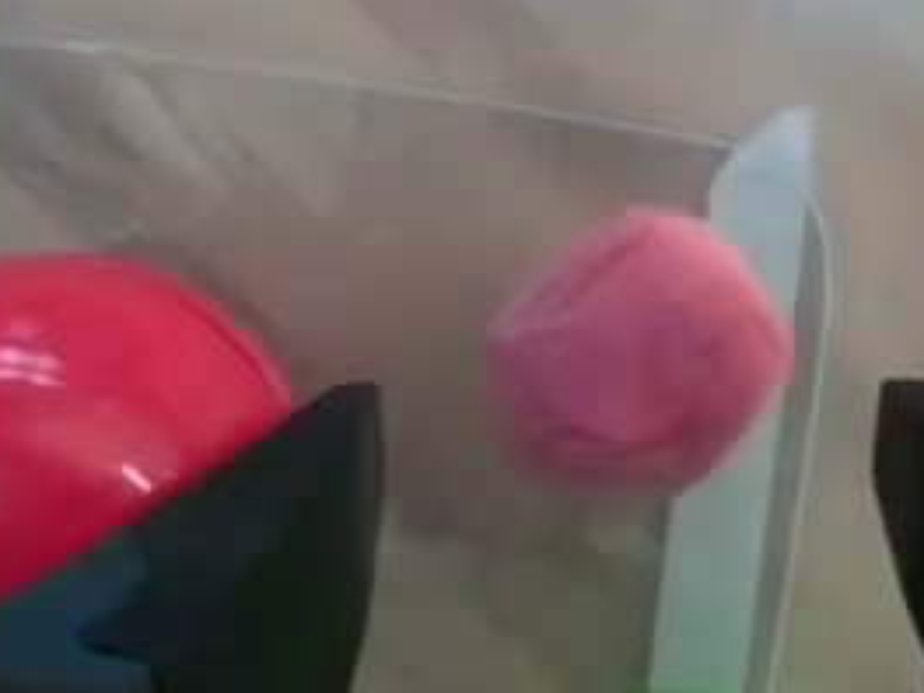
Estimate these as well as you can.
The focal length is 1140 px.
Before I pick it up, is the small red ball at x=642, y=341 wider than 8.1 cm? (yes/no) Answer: no
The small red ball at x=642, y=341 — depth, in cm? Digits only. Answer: 11.7
